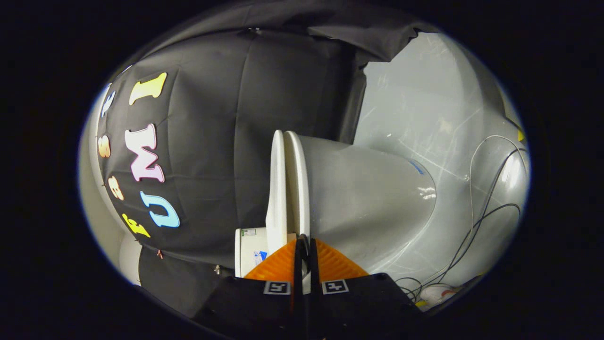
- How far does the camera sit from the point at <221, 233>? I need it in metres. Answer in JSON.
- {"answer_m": 0.835}
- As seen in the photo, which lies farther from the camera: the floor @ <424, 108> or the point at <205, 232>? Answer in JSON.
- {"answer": "point at <205, 232>"}
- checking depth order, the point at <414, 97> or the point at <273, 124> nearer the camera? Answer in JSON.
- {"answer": "point at <414, 97>"}
